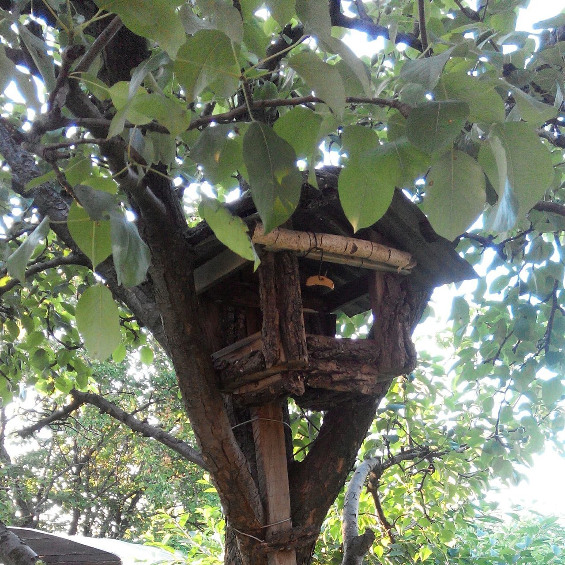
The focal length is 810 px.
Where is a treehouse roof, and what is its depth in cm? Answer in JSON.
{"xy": [333, 221], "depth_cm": 134.0}
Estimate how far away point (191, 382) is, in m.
1.225
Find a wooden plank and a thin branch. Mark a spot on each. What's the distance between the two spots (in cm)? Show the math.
Wooden plank: pixel (217, 269), depth: about 130.7 cm
Thin branch: pixel (236, 112), depth: about 84.1 cm
Difference in the image plane: about 16.7 cm
Depth difference = 130.7 - 84.1 = 46.6 cm
Straight-line distance = sqrt(difference in the image plane^2 + depth difference^2) = sqrt(16.7^2 + 46.6^2) = 49.5 cm
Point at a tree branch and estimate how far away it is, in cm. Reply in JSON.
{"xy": [120, 417], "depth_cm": 177.3}
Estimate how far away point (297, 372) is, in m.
1.210
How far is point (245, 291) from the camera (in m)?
1.419
